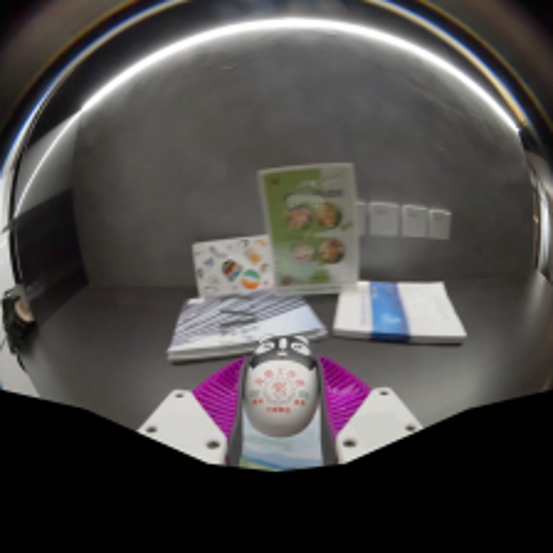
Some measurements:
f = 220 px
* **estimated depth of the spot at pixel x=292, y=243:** 19.9 inches
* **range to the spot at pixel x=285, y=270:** 21.0 inches
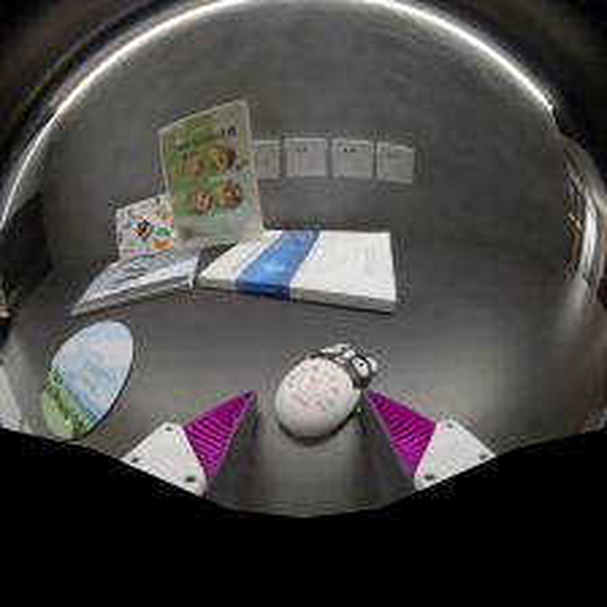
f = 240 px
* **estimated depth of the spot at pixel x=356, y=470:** 5.5 inches
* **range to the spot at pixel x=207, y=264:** 17.5 inches
